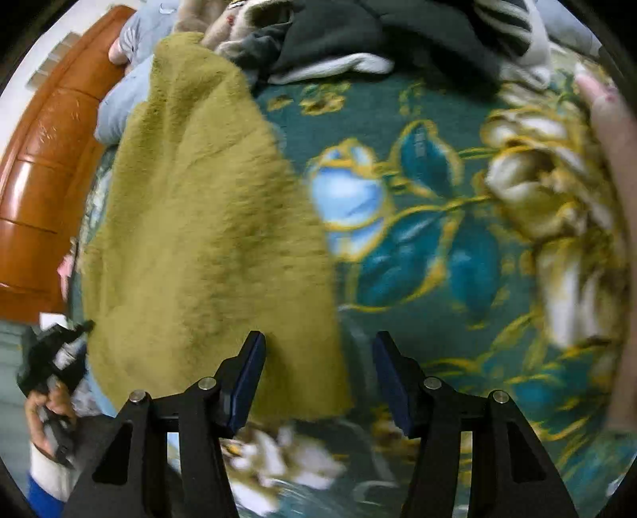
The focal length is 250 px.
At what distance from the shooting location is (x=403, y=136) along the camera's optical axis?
153 millimetres

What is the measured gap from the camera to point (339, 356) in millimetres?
148

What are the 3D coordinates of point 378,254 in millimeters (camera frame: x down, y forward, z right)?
(-12, 149, 38)

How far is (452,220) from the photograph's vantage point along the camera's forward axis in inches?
5.16

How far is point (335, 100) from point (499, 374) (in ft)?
0.812

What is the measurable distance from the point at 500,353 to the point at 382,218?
113 millimetres

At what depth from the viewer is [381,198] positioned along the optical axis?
6.07 inches

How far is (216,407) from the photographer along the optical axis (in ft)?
0.221

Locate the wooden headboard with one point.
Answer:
(43, 167)

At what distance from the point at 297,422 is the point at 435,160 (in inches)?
8.20

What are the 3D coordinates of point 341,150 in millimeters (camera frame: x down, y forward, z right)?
(-96, 173, 19)

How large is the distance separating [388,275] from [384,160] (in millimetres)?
83

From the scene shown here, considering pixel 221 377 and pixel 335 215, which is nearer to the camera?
pixel 221 377

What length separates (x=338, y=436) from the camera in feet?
0.460

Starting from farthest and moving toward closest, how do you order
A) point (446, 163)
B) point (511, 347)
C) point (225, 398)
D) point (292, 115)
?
point (292, 115), point (446, 163), point (511, 347), point (225, 398)

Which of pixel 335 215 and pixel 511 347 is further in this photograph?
pixel 335 215

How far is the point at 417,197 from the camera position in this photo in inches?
5.65

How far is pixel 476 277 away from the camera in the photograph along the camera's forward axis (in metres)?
0.121
